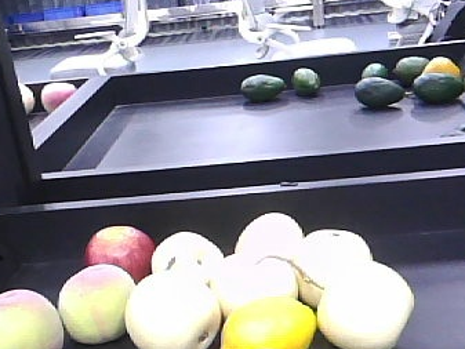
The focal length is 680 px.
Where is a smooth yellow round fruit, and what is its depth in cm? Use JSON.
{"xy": [272, 323], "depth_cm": 57.7}
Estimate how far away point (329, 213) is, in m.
0.824
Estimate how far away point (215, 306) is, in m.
0.624
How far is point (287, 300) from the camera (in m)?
0.608
